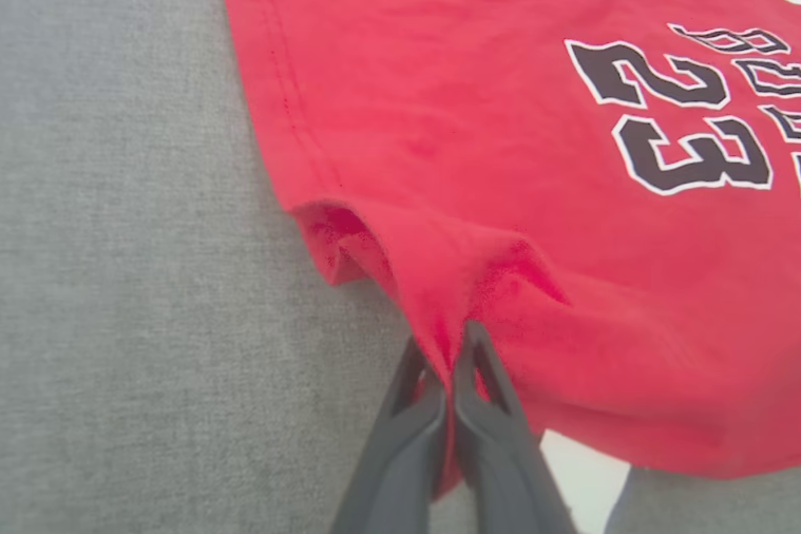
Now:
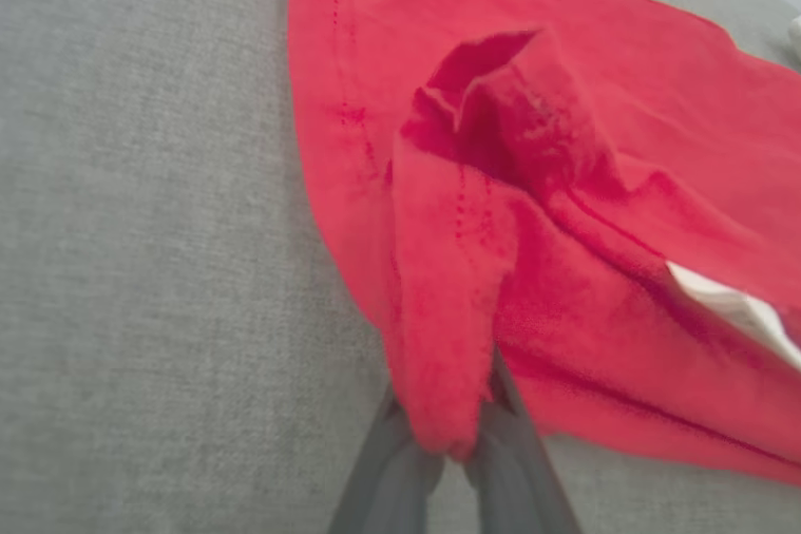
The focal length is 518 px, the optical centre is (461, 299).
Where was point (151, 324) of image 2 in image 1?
[131, 405]
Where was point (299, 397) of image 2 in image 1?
[267, 440]
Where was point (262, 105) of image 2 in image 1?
[195, 195]
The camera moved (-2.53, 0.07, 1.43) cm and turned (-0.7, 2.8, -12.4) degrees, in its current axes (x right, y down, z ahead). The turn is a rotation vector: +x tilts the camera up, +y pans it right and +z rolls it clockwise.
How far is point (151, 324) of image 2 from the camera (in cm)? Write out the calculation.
Same point in image 1: (131, 405)
Lens distortion: small
Corrected for the turn = (131, 405) rotated by (0.7, -2.8, 12.4) degrees = (80, 324)
Parallax in x = 80 - 151 = -71 px
Pixels from centre = 80 - 461 = -381 px
Depth = (focal length * move right - pixels from centre * move ahead) / parallax = (518 * (-2.53) - (-381) * 1.43) / (-71) = (-1310.54 - (-544.83)) / (-71) = -765.71 / (-71) = 10.8 cm
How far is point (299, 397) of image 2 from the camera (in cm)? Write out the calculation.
Same point in image 1: (267, 440)
Lens distortion: small
Corrected for the turn = (267, 440) rotated by (0.7, -2.8, 12.4) degrees = (213, 388)
Parallax in x = 213 - 299 = -86 px
Pixels from centre = 213 - 461 = -248 px
Depth = (focal length * move right - pixels from centre * move ahead) / parallax = (518 * (-2.53) - (-248) * 1.43) / (-86) = (-1310.54 - (-354.64)) / (-86) = -955.9 / (-86) = 11.1 cm
